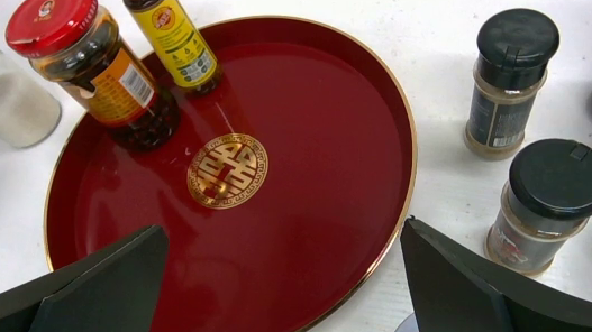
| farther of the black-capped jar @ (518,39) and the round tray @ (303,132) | The round tray |
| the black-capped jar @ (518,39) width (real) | 36 millimetres |
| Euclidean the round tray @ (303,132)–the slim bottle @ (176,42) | 125 millimetres |
